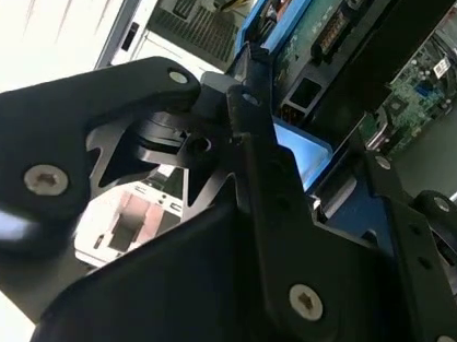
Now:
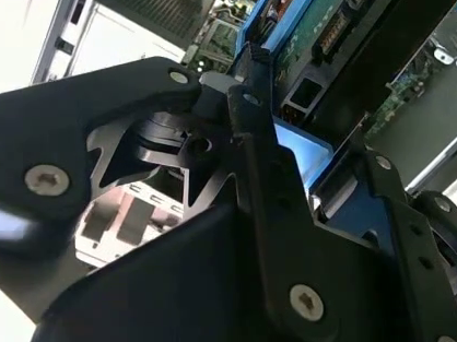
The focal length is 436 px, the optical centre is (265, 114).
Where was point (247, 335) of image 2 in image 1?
on the gripper
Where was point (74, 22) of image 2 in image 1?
[125, 49]
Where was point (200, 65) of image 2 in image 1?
hidden
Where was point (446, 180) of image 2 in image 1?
out of view
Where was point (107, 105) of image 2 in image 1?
on the gripper
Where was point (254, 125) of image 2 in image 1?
on the gripper
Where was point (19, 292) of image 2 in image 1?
on the gripper
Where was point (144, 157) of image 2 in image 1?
on the gripper
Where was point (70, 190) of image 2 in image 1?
on the gripper
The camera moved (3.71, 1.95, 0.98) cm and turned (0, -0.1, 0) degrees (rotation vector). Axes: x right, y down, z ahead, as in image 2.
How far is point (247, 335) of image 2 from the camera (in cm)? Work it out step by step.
Match in image 1: it moves with the camera, so can't triangulate
Depth by eye ≈ 6.2 cm
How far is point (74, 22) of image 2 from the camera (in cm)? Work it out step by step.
Match in image 1: (125, 49)
Lens distortion: small
Without the rotation = (125, 49) rotated by (0, 0.1, 0) degrees = (126, 49)
Parallax in x = 126 - 74 = 52 px
Pixels from centre = 126 - 265 = -139 px
Depth = (focal length · move right - pixels from centre · move ahead) / parallax = (436 · 3.71 - (-139) · 0.98) / 52 = (1617.56 - (-136.22)) / 52 = 1753.78 / 52 = 33.7 cm
